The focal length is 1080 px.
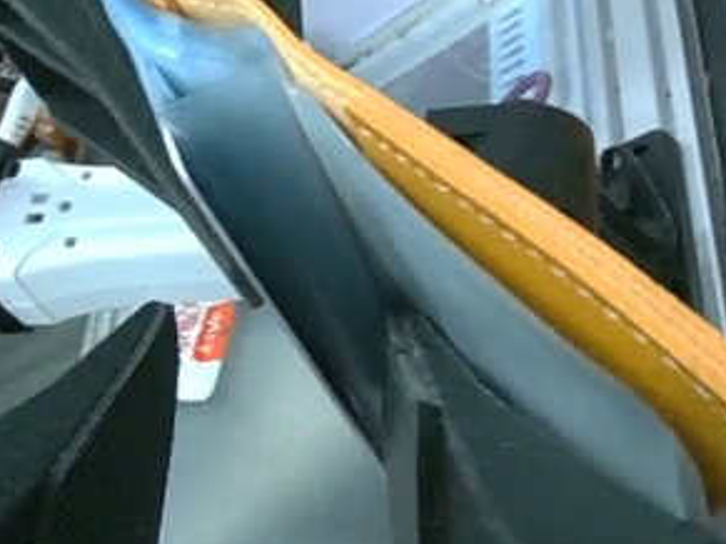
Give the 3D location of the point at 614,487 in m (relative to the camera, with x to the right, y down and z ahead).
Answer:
(0.020, 0.017, 0.087)

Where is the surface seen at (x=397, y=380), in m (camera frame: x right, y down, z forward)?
(0.004, 0.012, 0.121)

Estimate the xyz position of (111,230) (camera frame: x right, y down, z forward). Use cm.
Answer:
(-10.6, -1.8, 44.7)

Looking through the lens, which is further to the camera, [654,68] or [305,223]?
[654,68]

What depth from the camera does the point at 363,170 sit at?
120 millimetres

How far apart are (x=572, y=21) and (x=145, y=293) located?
12.73 inches

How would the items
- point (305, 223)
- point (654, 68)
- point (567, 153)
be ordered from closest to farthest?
point (305, 223) < point (567, 153) < point (654, 68)

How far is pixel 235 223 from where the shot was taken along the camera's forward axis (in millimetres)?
129

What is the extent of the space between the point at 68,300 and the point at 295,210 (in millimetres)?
360

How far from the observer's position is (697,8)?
59.7cm

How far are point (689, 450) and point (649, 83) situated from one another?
0.49 metres

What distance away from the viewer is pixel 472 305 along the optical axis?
4.73 inches

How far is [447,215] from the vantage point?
0.383 feet

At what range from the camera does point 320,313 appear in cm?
13.4

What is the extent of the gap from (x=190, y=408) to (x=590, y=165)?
0.42 m

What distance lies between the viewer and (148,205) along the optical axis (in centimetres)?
44.9

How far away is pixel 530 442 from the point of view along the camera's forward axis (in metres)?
0.10

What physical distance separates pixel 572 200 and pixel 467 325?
12.15 inches

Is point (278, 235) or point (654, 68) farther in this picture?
point (654, 68)

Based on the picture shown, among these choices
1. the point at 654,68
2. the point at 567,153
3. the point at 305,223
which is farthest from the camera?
the point at 654,68

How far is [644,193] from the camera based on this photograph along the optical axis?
528 mm

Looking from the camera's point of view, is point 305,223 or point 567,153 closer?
point 305,223

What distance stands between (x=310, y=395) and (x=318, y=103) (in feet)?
1.87
